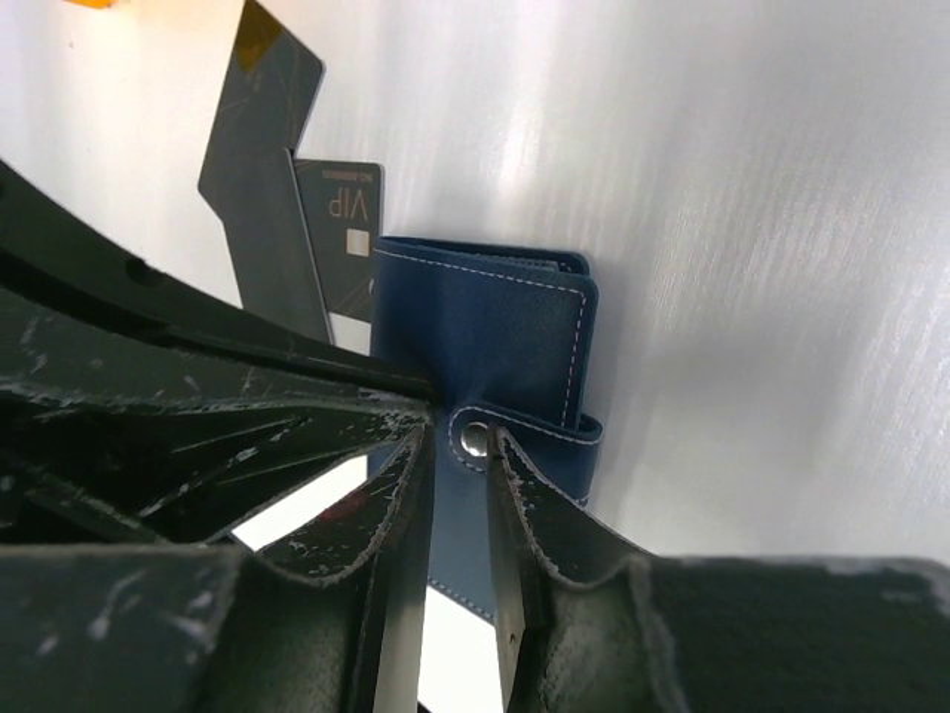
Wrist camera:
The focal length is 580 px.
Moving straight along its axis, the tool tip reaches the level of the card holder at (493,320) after 2.7 cm.
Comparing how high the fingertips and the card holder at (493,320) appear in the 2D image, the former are lower.
